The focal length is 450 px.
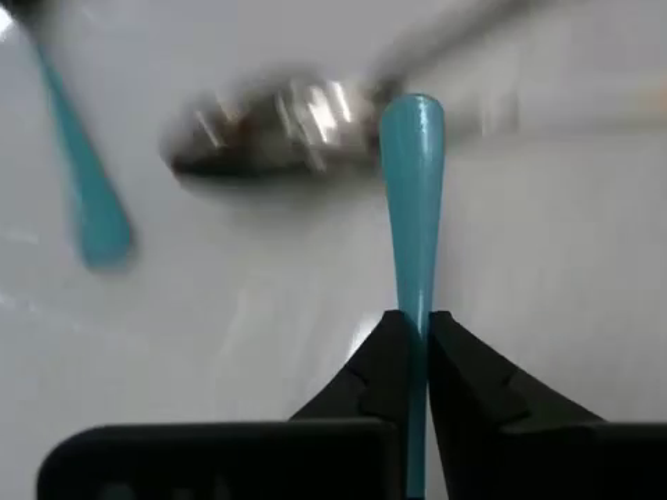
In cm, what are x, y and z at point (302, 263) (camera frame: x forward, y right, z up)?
(14.6, -1.0, -0.4)

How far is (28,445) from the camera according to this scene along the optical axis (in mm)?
148

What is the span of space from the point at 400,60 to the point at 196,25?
90 millimetres

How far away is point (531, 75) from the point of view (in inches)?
5.81

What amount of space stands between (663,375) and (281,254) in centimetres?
11.5

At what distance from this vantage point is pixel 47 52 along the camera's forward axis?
0.681ft

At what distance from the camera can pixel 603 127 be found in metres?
0.135

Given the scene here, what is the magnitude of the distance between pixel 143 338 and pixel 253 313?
1.48 inches

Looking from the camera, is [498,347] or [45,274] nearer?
[498,347]

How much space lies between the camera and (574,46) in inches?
5.78

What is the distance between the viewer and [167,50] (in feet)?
0.629

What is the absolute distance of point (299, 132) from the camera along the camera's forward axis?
0.141 metres

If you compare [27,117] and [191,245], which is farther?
[27,117]

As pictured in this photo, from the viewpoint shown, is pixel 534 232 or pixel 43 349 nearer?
pixel 534 232

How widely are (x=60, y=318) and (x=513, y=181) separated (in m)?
0.157

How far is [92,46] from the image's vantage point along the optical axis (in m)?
0.203

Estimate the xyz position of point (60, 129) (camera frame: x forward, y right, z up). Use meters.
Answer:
(0.190, -0.109, 0.048)

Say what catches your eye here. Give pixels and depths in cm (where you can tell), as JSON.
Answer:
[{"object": "silver spoon bowl", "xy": [280, 124], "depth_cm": 14.2}, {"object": "teal-handled spoon", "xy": [412, 209]}]
